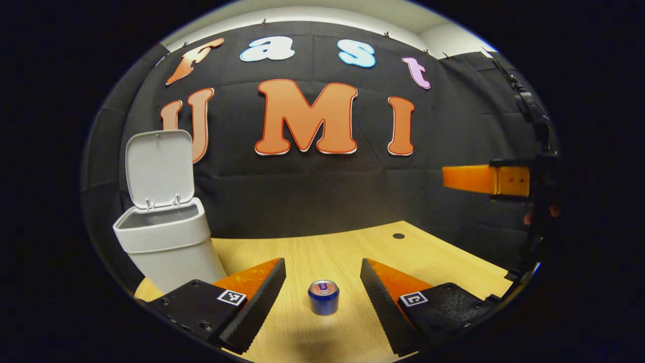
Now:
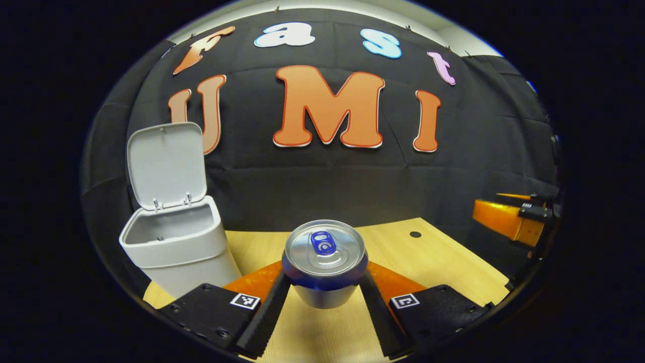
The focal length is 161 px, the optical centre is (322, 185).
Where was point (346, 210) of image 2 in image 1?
[327, 216]
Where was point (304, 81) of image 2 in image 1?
[283, 94]
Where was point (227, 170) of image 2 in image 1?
[213, 178]
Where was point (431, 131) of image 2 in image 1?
[406, 135]
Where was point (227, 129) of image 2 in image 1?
[214, 139]
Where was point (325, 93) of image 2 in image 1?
[301, 104]
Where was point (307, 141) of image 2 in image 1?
[286, 150]
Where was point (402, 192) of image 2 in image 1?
[381, 196]
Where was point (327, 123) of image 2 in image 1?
[303, 132]
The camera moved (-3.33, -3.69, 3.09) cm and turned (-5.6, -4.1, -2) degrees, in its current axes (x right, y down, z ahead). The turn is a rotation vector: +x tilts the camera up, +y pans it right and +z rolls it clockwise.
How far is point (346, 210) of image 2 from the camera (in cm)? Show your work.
Match in image 1: (327, 216)
Lens distortion: small
Corrected for the turn = (327, 216) rotated by (5.6, 4.1, 2) degrees = (338, 200)
Shift in y = 200 - 210 = -10 px
Pixels from centre = 200 - 185 = 15 px
Depth = (focal length * move down - pixels from centre * move ahead) / shift = (161 * (-3.69) - 15 * 3.09) / (-10) = (-594.09 - 46.35) / (-10) = -640.44 / (-10) = 64.0 cm
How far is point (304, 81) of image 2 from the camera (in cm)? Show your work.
Match in image 1: (283, 94)
Lens distortion: too large to triangulate
Estimated depth: about 39.8 cm
